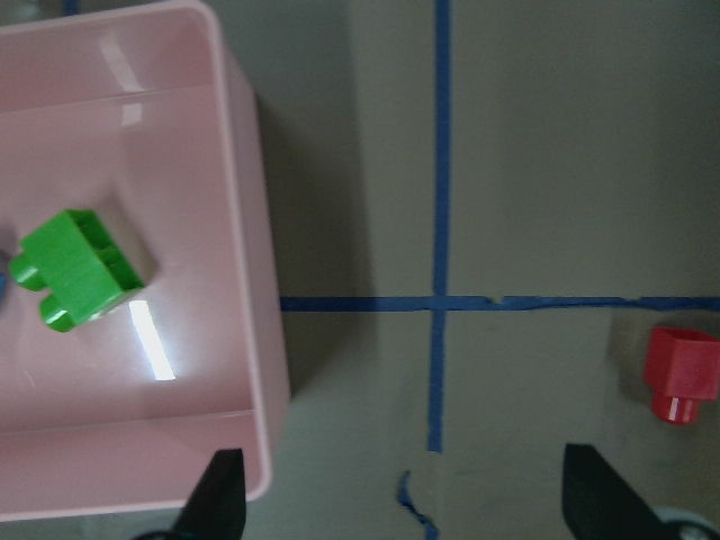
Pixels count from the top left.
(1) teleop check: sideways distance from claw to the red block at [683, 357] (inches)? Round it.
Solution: I'd say 7 in to the right.
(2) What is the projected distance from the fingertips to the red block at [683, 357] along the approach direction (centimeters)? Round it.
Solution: Approximately 16 cm.
